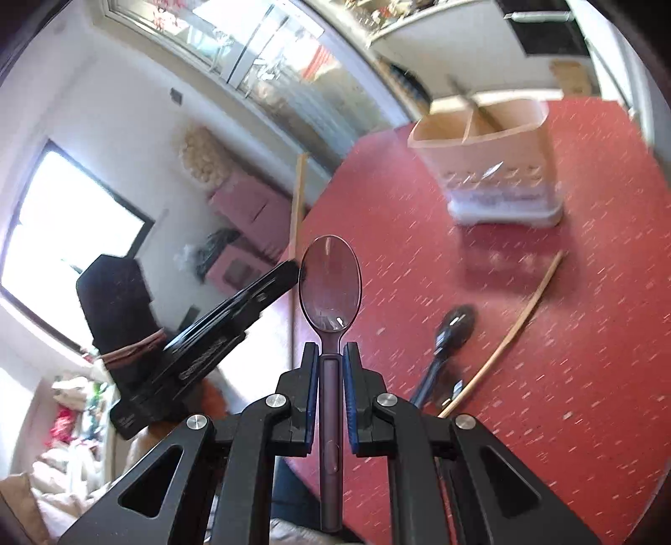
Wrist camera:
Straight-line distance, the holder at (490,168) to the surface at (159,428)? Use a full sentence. From the holder at (490,168) to the surface at (159,428) it is 34.5 centimetres.
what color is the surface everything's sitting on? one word red
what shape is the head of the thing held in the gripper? It's an oval that narrows toward the handle.
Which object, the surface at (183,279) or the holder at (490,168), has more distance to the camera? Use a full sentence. Of the surface at (183,279) and the holder at (490,168), the more distant from the viewpoint is the surface at (183,279).
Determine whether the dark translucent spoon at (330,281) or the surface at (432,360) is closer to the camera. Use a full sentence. Comparing the dark translucent spoon at (330,281) with the surface at (432,360), the nearer to the camera is the dark translucent spoon at (330,281).
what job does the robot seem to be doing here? sorting utensils into a holder
